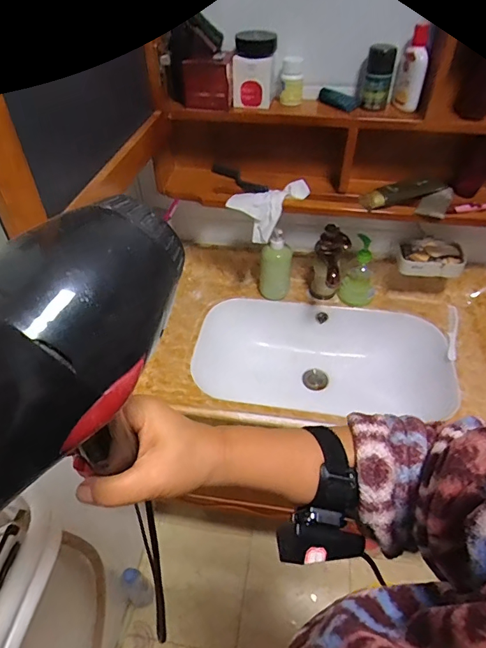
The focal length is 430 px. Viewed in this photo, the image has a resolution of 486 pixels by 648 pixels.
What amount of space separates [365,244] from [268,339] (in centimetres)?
33.9

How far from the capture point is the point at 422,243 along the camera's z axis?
1.024 metres

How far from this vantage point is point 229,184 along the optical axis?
36.17 inches

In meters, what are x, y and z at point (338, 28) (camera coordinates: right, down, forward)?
(0.182, -0.559, 0.811)

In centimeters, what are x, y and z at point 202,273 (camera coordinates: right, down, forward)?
(-10.8, -13.5, 113.9)

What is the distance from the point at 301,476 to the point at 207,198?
68.8 centimetres

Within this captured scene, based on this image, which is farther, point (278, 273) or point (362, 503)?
point (278, 273)

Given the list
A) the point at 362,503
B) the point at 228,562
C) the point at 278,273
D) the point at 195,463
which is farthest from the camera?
the point at 228,562

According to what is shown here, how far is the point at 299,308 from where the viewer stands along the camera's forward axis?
1.077 meters

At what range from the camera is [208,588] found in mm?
1311

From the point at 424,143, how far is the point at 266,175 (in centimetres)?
35.3

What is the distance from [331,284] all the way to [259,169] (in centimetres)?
34.3

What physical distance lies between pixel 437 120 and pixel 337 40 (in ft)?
0.859

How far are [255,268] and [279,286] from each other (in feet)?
0.354

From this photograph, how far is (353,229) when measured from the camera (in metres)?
1.062

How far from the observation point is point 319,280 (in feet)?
3.557

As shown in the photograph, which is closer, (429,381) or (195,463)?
(195,463)

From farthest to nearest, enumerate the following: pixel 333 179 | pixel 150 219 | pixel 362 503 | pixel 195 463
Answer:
pixel 333 179, pixel 362 503, pixel 195 463, pixel 150 219

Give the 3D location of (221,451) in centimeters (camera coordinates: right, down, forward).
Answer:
(-1.6, 9.6, 32.3)

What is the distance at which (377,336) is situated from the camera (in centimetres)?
101.8

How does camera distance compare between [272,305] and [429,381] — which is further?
[272,305]

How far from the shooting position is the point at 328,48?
846 millimetres

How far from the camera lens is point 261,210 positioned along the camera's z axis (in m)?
0.858
